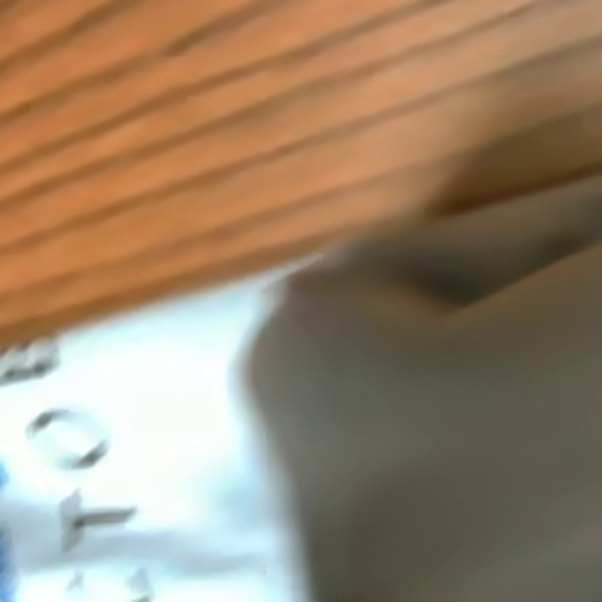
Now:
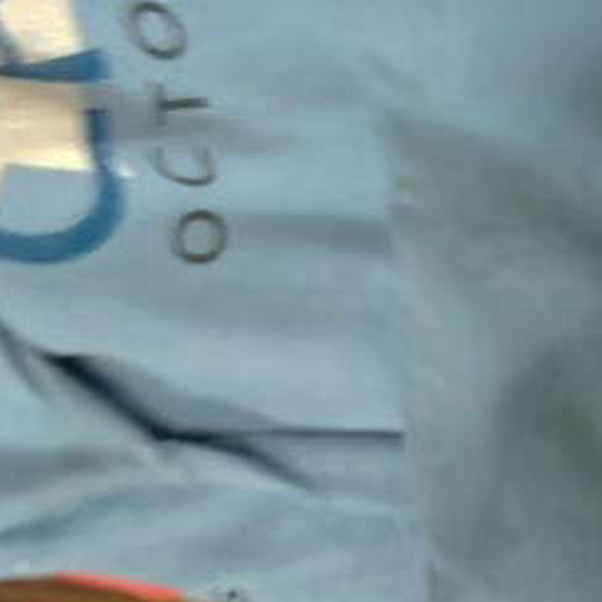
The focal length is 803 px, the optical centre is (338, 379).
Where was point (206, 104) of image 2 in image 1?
[132, 515]
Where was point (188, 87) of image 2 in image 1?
[109, 496]
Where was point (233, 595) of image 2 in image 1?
out of view
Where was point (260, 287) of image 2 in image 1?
out of view
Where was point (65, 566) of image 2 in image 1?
out of view
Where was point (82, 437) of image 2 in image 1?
out of view
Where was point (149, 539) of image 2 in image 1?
out of view
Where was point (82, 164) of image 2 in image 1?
out of view
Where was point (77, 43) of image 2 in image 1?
out of view
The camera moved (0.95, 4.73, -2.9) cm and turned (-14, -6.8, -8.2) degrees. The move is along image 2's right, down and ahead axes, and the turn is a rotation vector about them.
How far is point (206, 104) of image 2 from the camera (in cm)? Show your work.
In image 1: (132, 515)
Lens distortion: small
With the camera's turn undone = (132, 515) rotated by (14, 6.8, 8.2) degrees = (229, 294)
Disparity in y = 294 - 104 = 190 px
Pixels from centre = 294 - 379 = -85 px
Depth = (focal length × move down - pixels from centre × move ahead) / disparity = (803 × 4.73 - (-85) × (-2.9)) / 190 = (3798.19 - 246.5) / 190 = 3551.69 / 190 = 18.7 cm
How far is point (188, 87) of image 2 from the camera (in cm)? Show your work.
In image 1: (109, 496)
Lens distortion: small
With the camera's turn undone = (109, 496) rotated by (14, 6.8, 8.2) degrees = (209, 272)
Disparity in y = 272 - 87 = 185 px
Pixels from centre = 272 - 379 = -107 px
Depth = (focal length × move down - pixels from centre × move ahead) / disparity = (803 × 4.73 - (-107) × (-2.9)) / 185 = (3798.19 - 310.3) / 185 = 3487.89 / 185 = 18.9 cm
